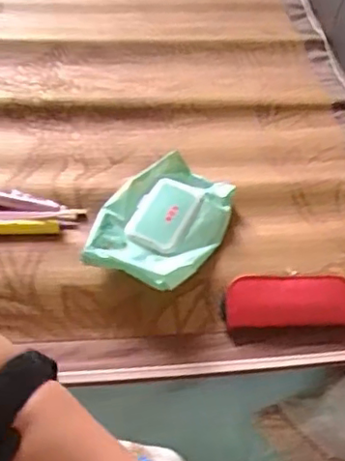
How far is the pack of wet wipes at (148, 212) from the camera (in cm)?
71.2
